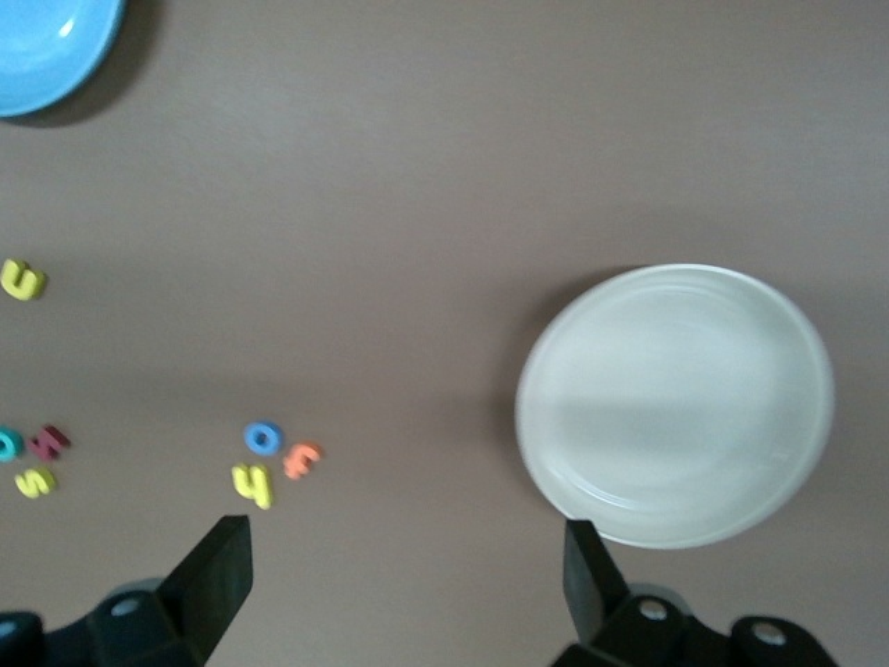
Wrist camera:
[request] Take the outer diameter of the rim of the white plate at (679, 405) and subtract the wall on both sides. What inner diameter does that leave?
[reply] 19.0 cm
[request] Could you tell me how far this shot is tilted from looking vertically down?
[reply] 14 degrees
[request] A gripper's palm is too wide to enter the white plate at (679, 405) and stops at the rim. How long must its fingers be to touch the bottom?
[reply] 1.9 cm
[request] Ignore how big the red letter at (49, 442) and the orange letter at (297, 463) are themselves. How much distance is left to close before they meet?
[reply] 17.7 cm
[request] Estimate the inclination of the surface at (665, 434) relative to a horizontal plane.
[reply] 1 degree
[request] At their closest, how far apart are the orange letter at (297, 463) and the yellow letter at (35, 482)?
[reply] 19.5 cm
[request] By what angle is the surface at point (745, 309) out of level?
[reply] 29 degrees
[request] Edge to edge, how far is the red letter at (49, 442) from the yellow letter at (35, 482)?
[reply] 1.3 cm
